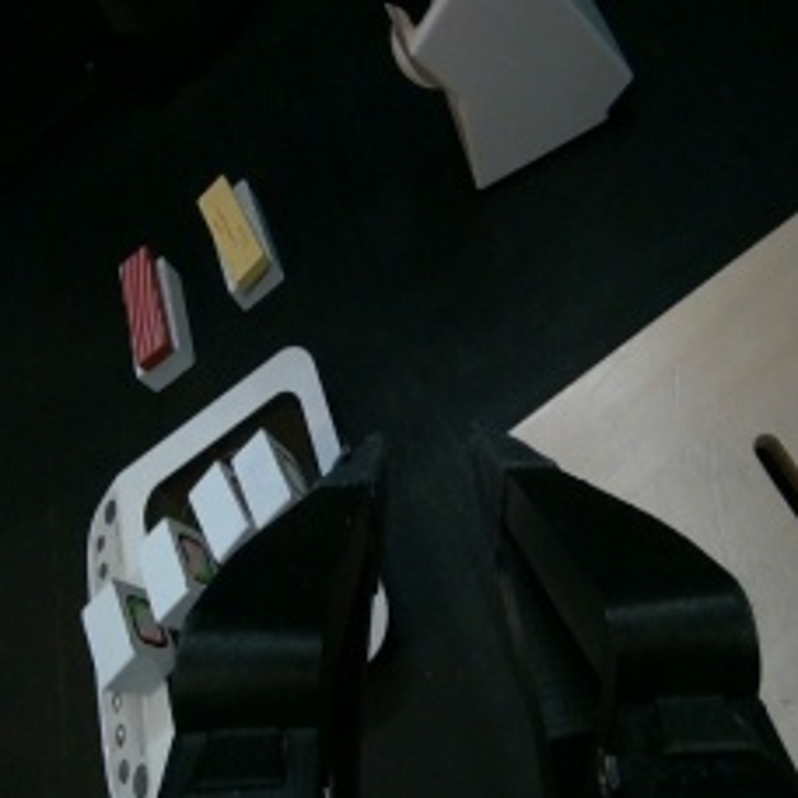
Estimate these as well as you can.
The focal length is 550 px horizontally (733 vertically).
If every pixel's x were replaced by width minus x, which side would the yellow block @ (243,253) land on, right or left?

right

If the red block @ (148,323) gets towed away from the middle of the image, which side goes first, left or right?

left

